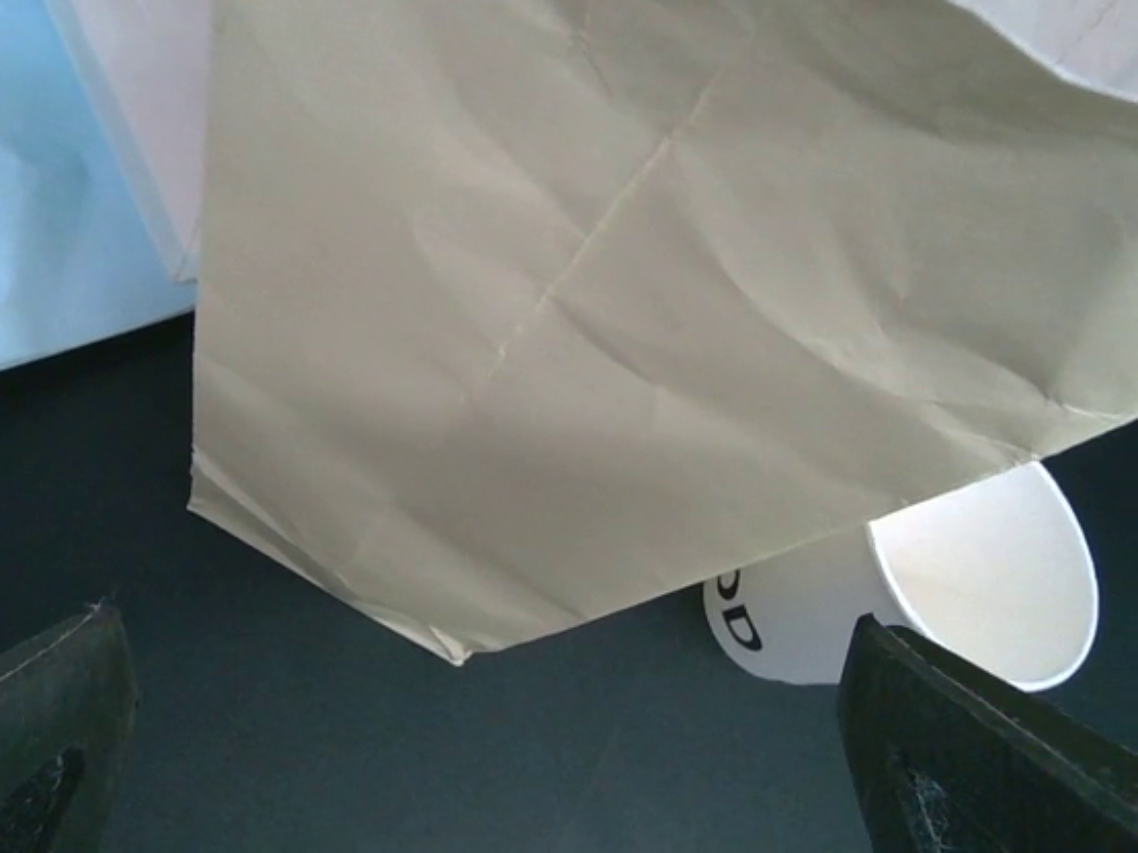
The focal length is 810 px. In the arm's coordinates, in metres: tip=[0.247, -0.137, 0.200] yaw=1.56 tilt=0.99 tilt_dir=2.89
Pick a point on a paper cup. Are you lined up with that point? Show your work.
Paper cup: pixel (981, 566)
Going straight down, the gripper lands at: (287, 758)
Offset right in the picture ≈ 0.215 m
Offset up in the picture ≈ 0.060 m
Picture right, in the arm's axes = (cos(yaw), sin(yaw)) = (cos(1.56), sin(1.56)) = (0.011, 1.000)
Picture up, in the arm's axes = (-sin(yaw), cos(yaw)) = (-1.000, 0.011)
Move = offset right * picture right + offset up * picture up = 0.215 * (0.011, 1.000) + 0.060 * (-1.000, 0.011) = (-0.058, 0.216) m
Goal = tip + move = (0.247, -0.137) + (-0.058, 0.216) = (0.189, 0.079) m
Distance to move = sqrt((-0.058)^2 + 0.216^2) = 0.224 m
Lined up (within 0.02 m)? 0.224 >= 0.02, so no
